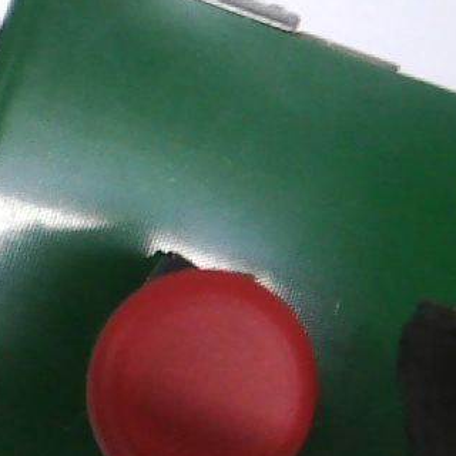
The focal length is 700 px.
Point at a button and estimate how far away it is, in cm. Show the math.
Position in the image: (201, 386)
Opposite edges: (87, 387), (317, 387)
Size in the image = 317 - 87 = 230 px
True size ≈ 4.3 cm
Depth = focal length · true size / size in the image = 700 · 4.3 / 230 = 13.1 cm
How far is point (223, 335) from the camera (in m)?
0.128
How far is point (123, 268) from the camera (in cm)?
19.0
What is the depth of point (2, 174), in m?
0.187
